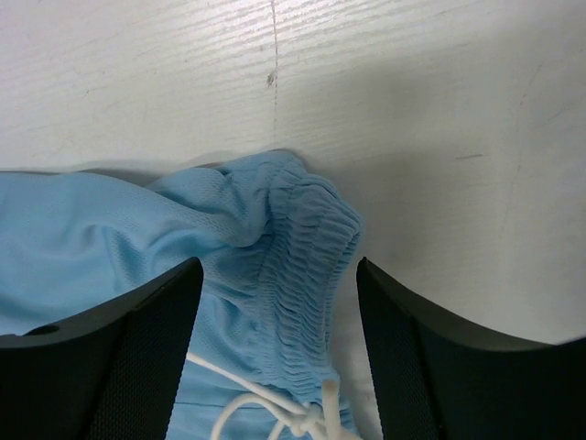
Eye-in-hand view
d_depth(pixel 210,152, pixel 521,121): 3.0 cm
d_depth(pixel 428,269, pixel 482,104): 3.8 cm
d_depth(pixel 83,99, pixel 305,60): 2.5 cm
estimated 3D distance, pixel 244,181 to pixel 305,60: 5.9 cm
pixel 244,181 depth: 16.5 cm
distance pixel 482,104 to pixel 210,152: 12.7 cm
